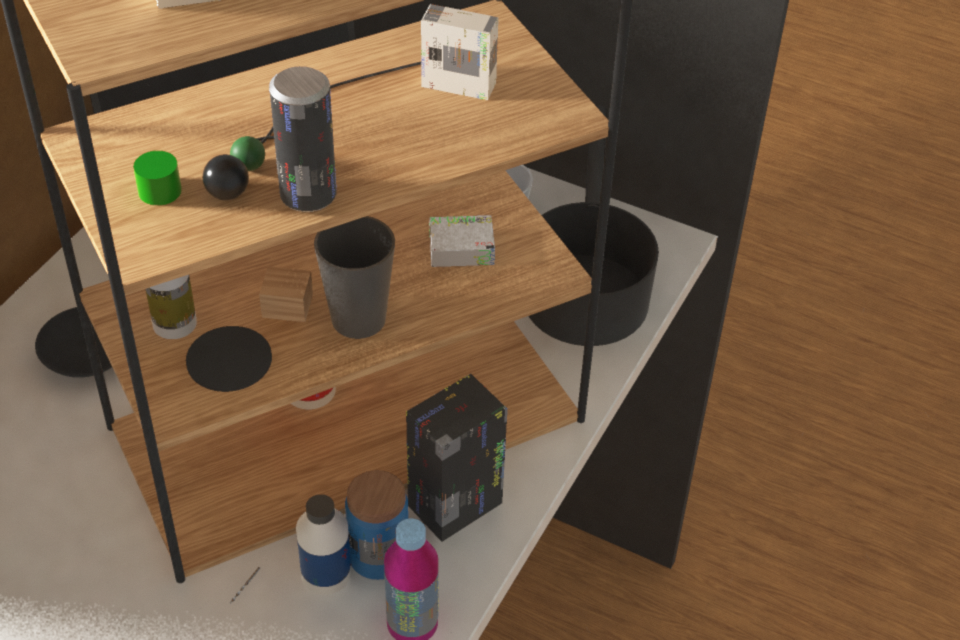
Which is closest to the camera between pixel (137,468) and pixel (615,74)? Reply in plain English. The nearer one is pixel (615,74).
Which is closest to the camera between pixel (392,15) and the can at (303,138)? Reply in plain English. The nearer one is the can at (303,138).
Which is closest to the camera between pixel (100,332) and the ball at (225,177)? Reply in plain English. The nearer one is the ball at (225,177).
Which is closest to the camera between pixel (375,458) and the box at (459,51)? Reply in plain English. The nearer one is the box at (459,51).
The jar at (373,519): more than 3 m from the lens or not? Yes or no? No.
